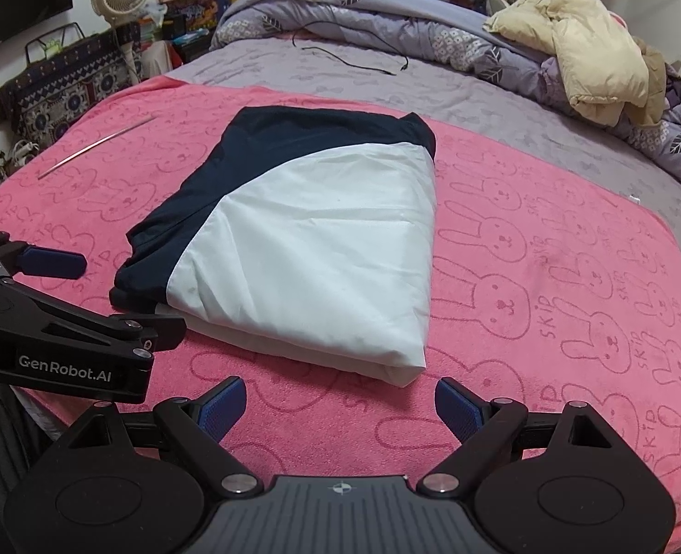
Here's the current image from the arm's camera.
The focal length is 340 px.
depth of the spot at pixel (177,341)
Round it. About 0.17m.
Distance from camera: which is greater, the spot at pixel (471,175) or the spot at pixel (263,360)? The spot at pixel (471,175).
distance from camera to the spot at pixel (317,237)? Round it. About 0.24m.
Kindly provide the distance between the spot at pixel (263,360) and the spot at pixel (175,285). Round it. About 0.08m.
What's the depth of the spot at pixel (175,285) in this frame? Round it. About 0.21m.
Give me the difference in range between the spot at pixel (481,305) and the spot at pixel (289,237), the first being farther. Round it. About 0.04m.
